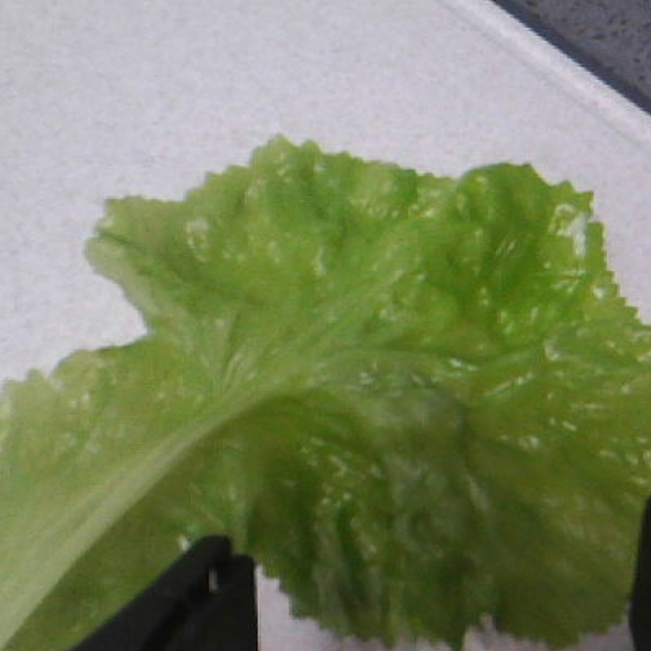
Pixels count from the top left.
1. whats the distance to the plate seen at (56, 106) from the gripper fingers
Answer in m. A rough figure will do.
~0.15 m
2. Say whether the green lettuce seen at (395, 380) is less than 0.03 m from the pincer tips. Yes or no?
No
